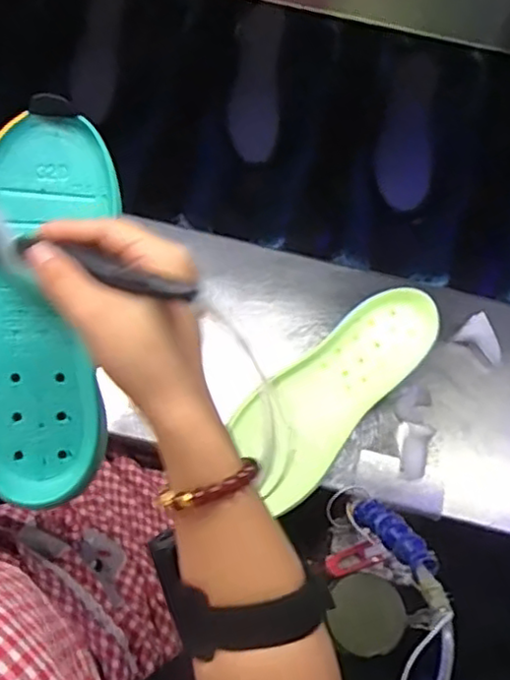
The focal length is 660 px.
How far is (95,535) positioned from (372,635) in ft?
0.925

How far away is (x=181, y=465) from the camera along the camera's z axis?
0.311 m

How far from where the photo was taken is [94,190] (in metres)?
0.391

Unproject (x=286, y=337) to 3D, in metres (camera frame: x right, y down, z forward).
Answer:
(0.033, -0.003, 0.692)

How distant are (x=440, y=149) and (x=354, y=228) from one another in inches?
5.43

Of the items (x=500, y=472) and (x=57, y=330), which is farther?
(x=500, y=472)

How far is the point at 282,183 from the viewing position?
83.2 centimetres

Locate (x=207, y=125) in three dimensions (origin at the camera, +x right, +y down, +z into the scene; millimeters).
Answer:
(-58, -257, 799)

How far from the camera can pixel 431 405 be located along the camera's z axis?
2.206 ft

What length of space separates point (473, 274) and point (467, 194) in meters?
0.098

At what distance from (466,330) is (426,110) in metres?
0.299

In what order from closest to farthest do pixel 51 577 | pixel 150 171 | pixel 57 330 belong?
pixel 57 330 < pixel 51 577 < pixel 150 171

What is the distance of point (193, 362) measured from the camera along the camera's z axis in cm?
29.9

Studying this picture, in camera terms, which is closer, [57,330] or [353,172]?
[57,330]

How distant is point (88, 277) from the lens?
12.35 inches

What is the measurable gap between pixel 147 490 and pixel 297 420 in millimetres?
168

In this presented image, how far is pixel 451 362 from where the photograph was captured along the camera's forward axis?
0.692 meters

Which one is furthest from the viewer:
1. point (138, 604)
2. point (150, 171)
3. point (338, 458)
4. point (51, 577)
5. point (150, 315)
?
point (150, 171)

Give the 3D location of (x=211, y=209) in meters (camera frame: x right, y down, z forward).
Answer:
(-0.053, -0.156, 0.795)

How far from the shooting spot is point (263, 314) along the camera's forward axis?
0.695m

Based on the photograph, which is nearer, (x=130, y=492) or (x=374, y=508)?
(x=374, y=508)

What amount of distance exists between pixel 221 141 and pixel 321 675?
24.86 inches

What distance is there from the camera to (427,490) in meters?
0.645
